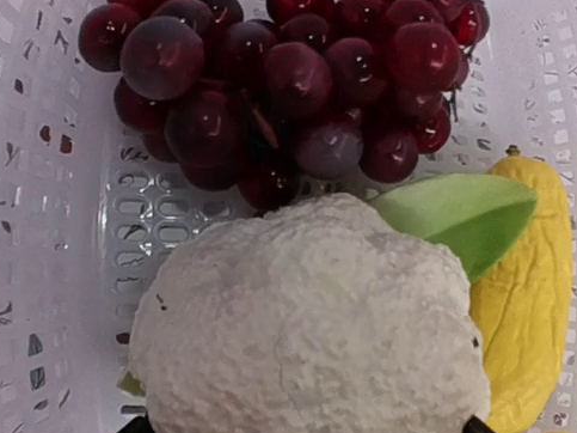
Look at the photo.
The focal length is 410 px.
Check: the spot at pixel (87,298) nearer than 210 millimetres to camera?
yep
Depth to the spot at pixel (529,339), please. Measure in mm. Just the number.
129
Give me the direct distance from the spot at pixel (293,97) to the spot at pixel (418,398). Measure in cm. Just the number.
7.7
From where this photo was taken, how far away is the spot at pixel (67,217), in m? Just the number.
0.139
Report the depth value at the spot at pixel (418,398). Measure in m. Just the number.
0.074
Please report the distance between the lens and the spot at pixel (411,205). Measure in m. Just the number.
0.130
